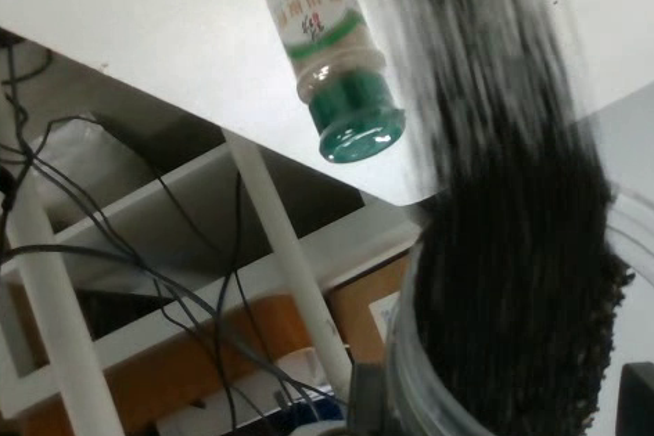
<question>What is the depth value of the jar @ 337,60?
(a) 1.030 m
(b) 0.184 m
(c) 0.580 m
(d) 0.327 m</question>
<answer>d</answer>
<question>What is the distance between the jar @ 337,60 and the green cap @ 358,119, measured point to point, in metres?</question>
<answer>0.026 m</answer>
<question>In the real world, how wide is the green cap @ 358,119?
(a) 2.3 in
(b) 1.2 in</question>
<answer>b</answer>
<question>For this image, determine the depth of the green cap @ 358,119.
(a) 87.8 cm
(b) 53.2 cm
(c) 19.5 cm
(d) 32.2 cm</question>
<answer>d</answer>
